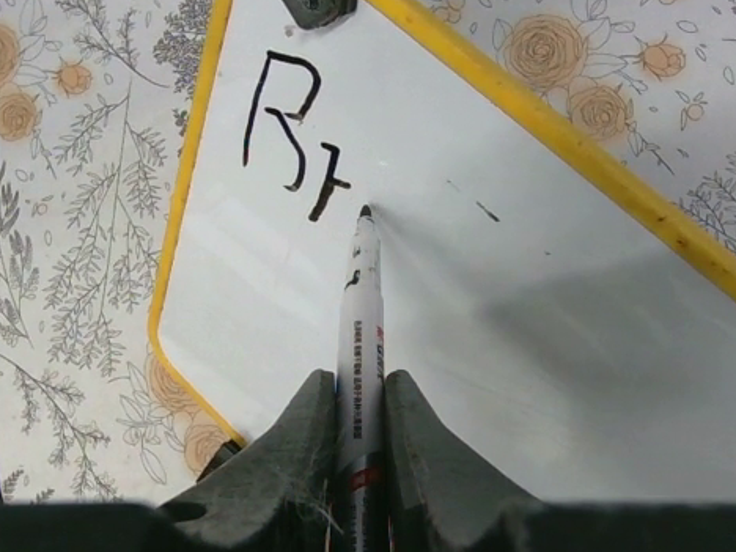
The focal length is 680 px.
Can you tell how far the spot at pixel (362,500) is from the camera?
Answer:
Roughly 11.0 centimetres.
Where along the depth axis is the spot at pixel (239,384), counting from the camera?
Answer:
Close to 28.3 centimetres.
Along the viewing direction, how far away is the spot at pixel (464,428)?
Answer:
Estimated at 21.4 centimetres.
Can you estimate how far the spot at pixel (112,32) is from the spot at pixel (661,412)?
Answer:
About 34.0 centimetres, straight-line.
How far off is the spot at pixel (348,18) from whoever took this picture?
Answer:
Somewhere near 16.4 centimetres.
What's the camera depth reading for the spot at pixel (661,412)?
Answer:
I'd say 16.5 centimetres.
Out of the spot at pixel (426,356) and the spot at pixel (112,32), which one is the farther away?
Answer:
Farther: the spot at pixel (112,32)
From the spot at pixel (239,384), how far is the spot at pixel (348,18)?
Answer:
It comes to 16.7 centimetres.
